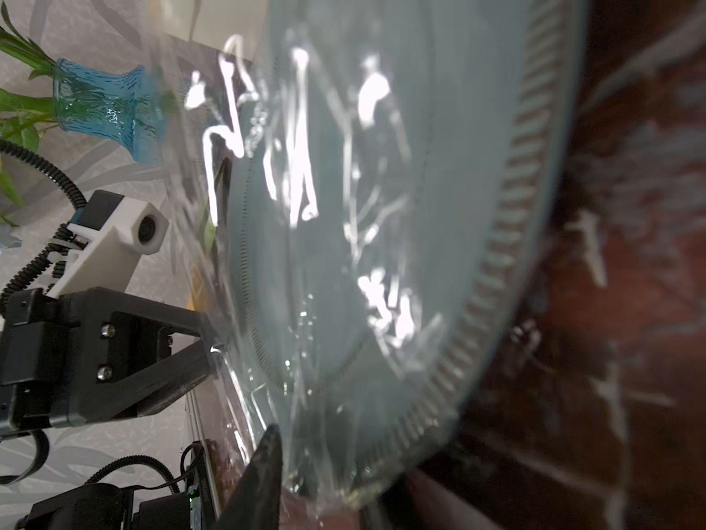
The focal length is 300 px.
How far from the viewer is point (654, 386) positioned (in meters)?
0.051

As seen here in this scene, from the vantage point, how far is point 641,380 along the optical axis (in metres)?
0.052

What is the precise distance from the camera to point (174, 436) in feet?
1.878

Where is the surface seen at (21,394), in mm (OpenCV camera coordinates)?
(-157, 57, 122)

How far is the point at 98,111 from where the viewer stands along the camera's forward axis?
35.5cm

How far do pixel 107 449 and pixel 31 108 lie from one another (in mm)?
543

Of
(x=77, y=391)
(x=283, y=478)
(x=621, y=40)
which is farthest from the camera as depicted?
(x=77, y=391)

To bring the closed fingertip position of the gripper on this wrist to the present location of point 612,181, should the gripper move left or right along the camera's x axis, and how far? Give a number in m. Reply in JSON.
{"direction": "right", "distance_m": 0.051}

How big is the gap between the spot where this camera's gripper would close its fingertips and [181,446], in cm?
66.3

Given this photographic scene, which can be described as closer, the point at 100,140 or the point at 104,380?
the point at 104,380

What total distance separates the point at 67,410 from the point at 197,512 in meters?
0.254

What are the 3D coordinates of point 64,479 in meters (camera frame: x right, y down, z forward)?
(-0.518, 0.360, 0.468)

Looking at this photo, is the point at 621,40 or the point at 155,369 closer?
the point at 621,40

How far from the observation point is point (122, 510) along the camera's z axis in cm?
28.9

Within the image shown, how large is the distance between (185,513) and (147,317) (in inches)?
10.95

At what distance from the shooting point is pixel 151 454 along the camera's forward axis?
1.794ft

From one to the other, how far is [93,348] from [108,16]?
0.631 metres

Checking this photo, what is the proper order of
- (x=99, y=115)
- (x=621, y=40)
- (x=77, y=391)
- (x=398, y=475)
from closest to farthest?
(x=621, y=40), (x=398, y=475), (x=77, y=391), (x=99, y=115)

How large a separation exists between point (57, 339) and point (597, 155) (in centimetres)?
21.3

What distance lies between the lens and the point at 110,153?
48.3cm

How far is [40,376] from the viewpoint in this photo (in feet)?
0.407

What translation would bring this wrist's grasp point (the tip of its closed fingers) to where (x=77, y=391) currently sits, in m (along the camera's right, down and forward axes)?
(-0.125, 0.007, 0.036)

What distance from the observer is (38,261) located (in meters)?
0.174

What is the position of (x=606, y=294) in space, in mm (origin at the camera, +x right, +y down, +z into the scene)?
(41, 5, 54)

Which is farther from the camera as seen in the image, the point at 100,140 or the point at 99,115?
the point at 100,140

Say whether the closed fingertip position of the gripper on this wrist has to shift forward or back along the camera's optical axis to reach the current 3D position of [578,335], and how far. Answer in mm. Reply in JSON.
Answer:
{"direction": "back", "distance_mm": 36}
